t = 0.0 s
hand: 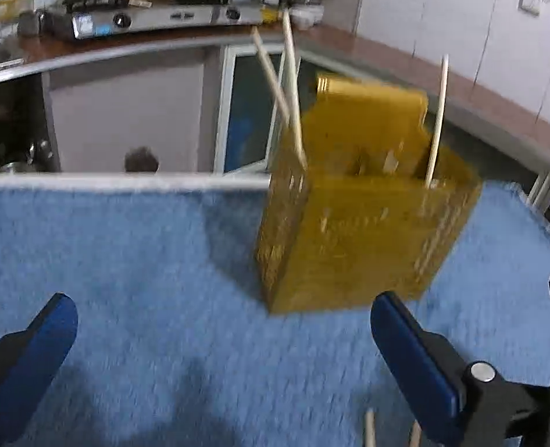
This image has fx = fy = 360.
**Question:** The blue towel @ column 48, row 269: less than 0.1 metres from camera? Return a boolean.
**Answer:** False

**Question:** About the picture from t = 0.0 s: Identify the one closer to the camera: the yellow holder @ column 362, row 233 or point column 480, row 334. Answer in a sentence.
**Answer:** The yellow holder @ column 362, row 233 is nearer.

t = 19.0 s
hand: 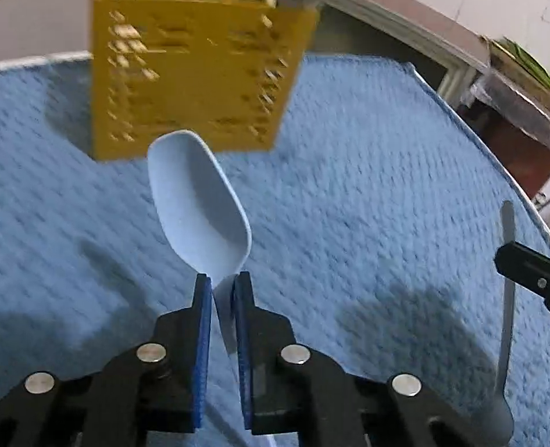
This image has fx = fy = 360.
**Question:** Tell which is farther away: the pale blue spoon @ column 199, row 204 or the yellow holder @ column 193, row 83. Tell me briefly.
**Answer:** the yellow holder

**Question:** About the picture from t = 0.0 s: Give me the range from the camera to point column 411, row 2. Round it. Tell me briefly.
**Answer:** Close to 1.36 metres.

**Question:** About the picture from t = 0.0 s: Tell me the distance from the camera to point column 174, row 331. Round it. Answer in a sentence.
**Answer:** I'd say 0.25 metres.

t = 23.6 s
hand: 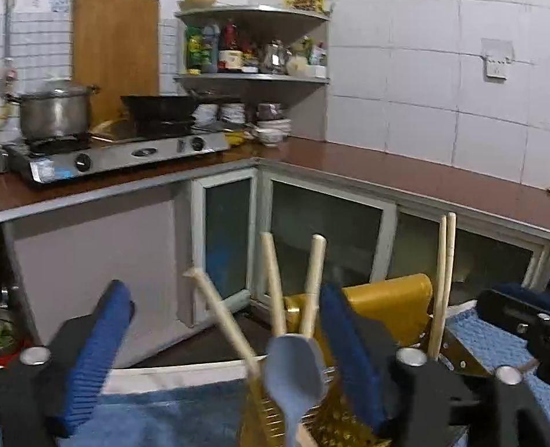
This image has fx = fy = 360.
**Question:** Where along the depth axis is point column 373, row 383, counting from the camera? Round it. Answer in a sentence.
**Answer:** Its depth is about 0.08 metres.

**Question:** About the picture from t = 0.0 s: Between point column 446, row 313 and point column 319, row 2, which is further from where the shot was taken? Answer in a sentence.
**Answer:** It's point column 319, row 2.

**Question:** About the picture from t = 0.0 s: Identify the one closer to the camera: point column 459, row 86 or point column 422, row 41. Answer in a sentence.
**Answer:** Point column 459, row 86 is nearer the lens.

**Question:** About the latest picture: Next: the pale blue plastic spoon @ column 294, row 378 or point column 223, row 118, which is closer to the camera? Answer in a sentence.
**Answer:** The nearer one is the pale blue plastic spoon @ column 294, row 378.

